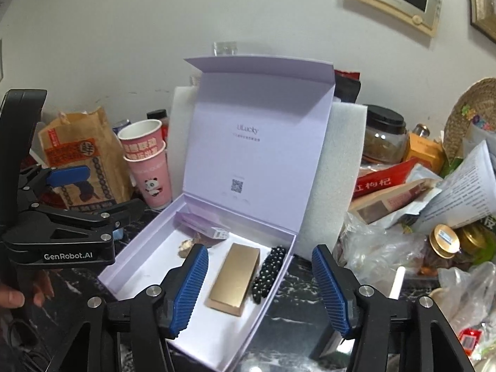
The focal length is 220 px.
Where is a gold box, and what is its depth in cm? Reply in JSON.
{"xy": [230, 289], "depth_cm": 26.1}
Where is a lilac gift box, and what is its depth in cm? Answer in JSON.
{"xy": [261, 115], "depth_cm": 30.1}
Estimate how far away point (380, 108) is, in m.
0.40
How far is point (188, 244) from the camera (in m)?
0.32
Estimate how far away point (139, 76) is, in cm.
50.9
